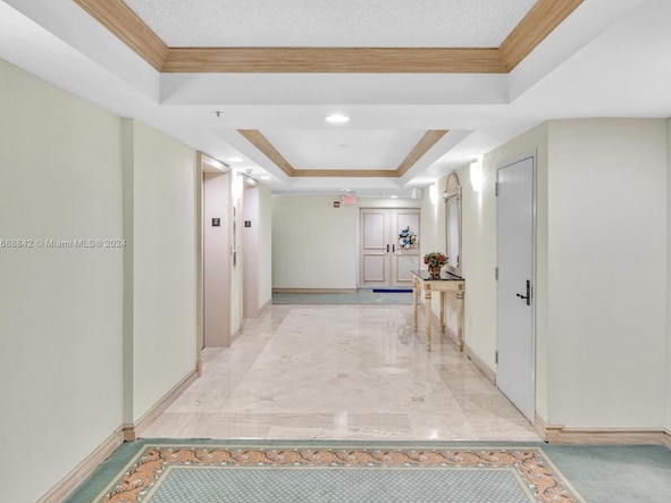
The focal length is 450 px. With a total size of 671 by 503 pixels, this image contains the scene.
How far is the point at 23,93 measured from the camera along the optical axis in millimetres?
2240

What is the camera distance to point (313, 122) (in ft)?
10.7

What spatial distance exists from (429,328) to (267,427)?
9.77 ft

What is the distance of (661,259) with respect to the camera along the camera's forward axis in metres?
3.17

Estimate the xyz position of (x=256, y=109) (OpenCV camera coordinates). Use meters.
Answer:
(-0.51, -0.92, 2.91)

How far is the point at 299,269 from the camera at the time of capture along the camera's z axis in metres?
11.2

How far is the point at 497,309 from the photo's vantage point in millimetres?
4371

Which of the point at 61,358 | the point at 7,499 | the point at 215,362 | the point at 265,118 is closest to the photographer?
the point at 7,499

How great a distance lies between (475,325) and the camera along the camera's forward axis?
17.3 ft

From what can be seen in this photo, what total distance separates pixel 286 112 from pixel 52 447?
2.39m

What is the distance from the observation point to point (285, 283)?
11174mm

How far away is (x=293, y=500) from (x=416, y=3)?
2.71 meters

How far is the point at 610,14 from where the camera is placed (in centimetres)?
170

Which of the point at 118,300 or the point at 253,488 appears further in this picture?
the point at 118,300

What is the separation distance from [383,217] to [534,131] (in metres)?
8.45

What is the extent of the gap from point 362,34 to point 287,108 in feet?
2.17

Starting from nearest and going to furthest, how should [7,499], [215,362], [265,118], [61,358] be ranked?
[7,499]
[61,358]
[265,118]
[215,362]

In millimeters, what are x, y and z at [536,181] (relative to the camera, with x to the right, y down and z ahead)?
(1551, -544, 3421)

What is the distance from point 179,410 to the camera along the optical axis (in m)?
3.88

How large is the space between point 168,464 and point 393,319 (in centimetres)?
522

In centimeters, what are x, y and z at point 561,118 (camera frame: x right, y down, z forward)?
(162, -96, 318)

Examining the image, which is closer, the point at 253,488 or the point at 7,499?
the point at 7,499
